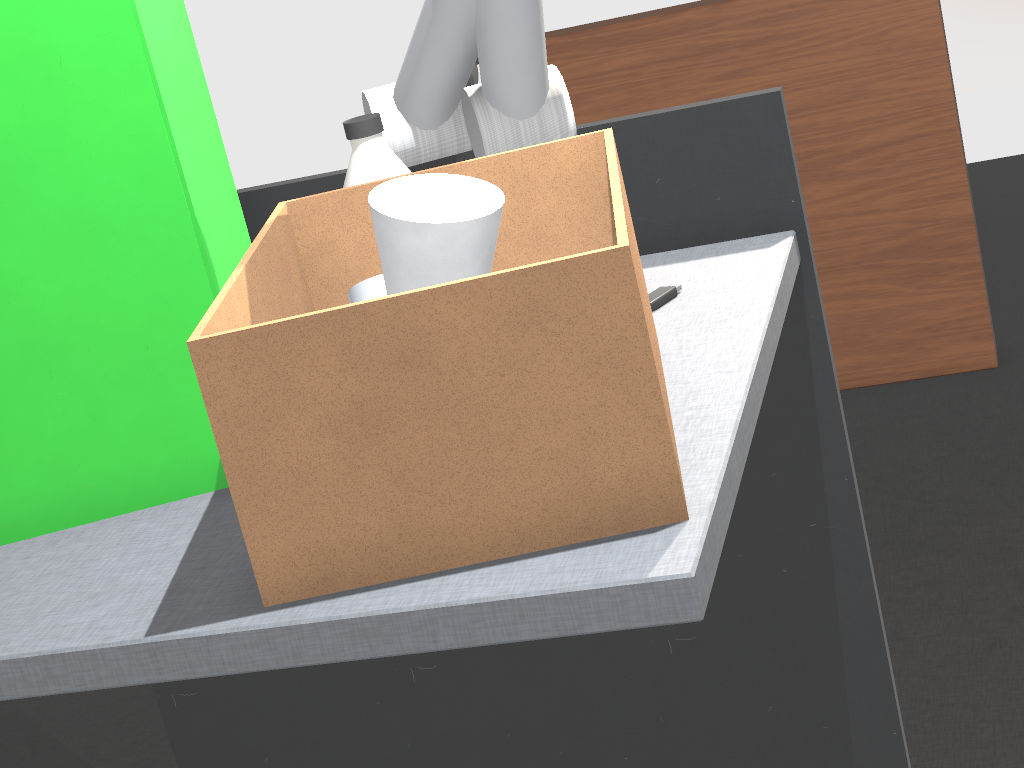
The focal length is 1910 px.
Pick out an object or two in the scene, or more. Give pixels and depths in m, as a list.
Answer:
- cup [430, 242]: 1.239 m

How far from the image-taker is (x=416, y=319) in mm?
1092

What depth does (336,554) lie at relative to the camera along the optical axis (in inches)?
44.75

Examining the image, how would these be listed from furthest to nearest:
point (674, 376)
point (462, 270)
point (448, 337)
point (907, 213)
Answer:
1. point (907, 213)
2. point (674, 376)
3. point (462, 270)
4. point (448, 337)

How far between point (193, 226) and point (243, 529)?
287 mm

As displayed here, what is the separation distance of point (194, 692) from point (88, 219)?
826 millimetres

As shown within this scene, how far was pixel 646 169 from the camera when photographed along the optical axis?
172.1cm

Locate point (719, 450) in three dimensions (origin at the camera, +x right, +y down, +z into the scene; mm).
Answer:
(133, 43, 1223)

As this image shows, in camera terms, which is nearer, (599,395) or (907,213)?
(599,395)

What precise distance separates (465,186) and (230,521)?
280 mm

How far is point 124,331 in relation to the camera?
4.408ft

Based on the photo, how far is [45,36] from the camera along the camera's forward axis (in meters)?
1.283

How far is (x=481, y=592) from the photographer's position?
1.093m

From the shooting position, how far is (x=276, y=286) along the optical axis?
4.439 ft

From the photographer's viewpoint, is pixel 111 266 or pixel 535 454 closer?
pixel 535 454

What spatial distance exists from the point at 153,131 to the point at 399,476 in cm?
34.5

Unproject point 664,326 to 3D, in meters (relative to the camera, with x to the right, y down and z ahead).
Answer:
(0.121, -0.046, 1.516)

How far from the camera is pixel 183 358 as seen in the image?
53.29 inches
